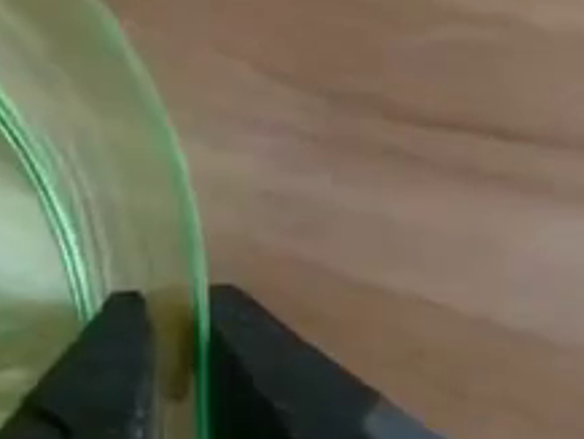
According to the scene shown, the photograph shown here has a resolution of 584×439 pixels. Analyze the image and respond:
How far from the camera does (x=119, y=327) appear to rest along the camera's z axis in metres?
0.09

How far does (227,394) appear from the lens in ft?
0.29

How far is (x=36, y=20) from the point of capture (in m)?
0.12

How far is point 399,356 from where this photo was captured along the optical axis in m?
0.11

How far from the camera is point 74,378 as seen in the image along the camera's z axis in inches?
3.09

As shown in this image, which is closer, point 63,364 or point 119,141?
point 63,364

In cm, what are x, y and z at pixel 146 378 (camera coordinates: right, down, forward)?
(-1.4, 1.5, 8.1)

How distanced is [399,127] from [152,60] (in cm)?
3.3

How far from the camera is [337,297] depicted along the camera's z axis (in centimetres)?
11.4

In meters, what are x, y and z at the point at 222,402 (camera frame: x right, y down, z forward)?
(-0.007, 0.018, 0.090)

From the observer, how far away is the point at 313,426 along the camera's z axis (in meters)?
0.07

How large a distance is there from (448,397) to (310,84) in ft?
0.14

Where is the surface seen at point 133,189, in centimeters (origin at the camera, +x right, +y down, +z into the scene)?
(-2.2, -0.4, 11.8)

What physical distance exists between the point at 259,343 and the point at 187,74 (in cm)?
4.1

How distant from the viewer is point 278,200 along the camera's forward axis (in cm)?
11.4

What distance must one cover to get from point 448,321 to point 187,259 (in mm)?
33

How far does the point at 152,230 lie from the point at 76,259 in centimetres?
1.2

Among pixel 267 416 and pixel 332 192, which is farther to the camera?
pixel 332 192

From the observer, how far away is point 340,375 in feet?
0.28

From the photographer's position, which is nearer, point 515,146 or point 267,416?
point 267,416
